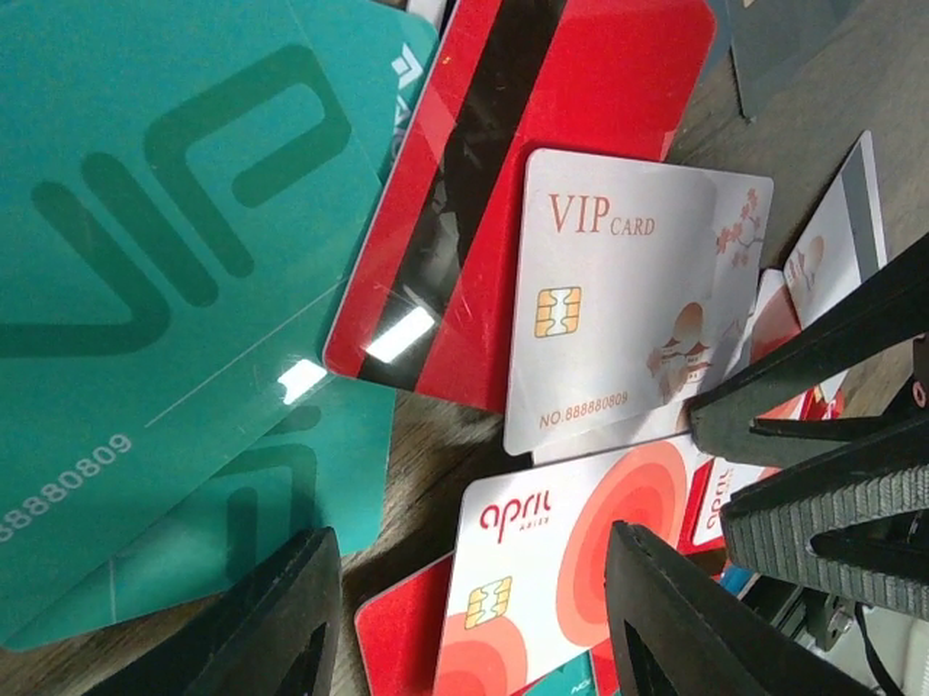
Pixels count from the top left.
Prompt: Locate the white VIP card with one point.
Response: (639, 305)

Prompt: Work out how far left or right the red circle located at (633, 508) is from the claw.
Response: Lining my fingers up with the red circle located at (633, 508) takes a sideways move of 4.0cm to the right.

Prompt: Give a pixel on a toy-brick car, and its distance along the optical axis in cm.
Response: I can't answer that: there isn't a toy-brick car in the photo.

